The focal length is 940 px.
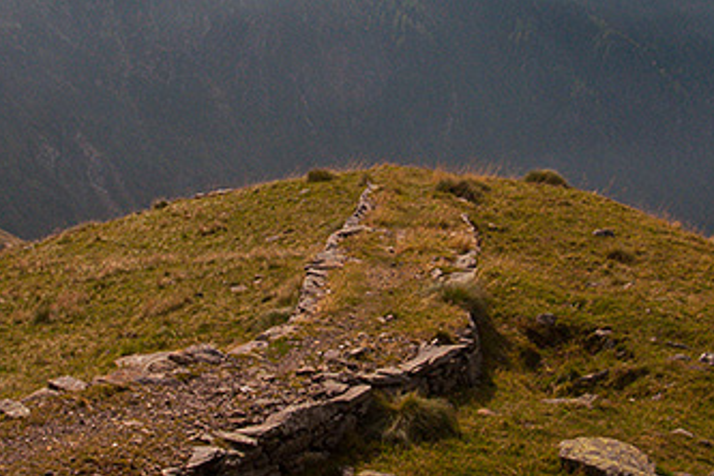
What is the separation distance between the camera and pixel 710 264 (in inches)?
1012

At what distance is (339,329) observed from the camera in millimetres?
18210

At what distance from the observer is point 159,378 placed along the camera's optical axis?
1504cm

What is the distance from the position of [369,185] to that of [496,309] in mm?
12784

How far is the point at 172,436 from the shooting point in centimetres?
1286

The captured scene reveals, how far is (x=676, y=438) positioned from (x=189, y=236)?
60.4 feet

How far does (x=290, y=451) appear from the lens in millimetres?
13694

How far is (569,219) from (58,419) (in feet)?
64.6

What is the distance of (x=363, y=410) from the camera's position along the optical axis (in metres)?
15.2

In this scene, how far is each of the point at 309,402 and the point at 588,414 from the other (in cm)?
519

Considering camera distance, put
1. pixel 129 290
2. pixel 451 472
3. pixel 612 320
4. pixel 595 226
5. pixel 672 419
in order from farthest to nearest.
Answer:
pixel 595 226
pixel 129 290
pixel 612 320
pixel 672 419
pixel 451 472

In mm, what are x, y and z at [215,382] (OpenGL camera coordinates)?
(-2310, -2345, -15117)

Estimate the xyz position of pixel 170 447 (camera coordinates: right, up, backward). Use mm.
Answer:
(-2523, -2813, -12533)

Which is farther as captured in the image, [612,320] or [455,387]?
[612,320]

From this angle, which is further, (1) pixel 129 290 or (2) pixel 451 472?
(1) pixel 129 290

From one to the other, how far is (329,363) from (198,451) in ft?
13.9

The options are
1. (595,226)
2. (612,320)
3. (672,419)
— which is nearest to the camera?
(672,419)

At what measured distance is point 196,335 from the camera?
19639mm

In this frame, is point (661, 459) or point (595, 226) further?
point (595, 226)

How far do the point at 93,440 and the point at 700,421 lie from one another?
1013cm

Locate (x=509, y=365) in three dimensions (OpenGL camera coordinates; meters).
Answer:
(2.92, -2.50, -18.90)

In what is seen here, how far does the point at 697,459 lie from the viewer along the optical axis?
589 inches

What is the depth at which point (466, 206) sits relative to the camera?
29.9m
